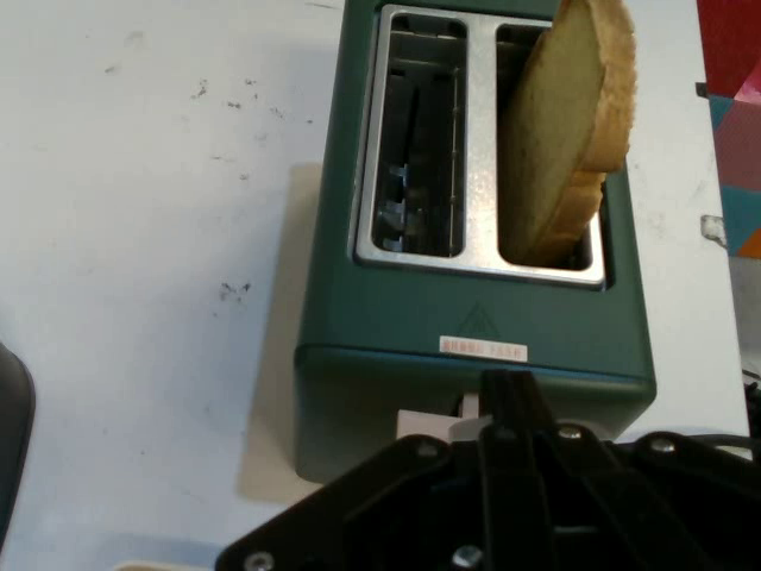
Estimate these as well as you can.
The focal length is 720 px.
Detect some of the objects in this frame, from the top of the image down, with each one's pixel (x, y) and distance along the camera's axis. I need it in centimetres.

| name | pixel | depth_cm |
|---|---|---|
| bread slice | [566, 124] | 27.7 |
| green toaster | [412, 294] | 25.8 |
| black plastic object | [17, 391] | 39.2 |

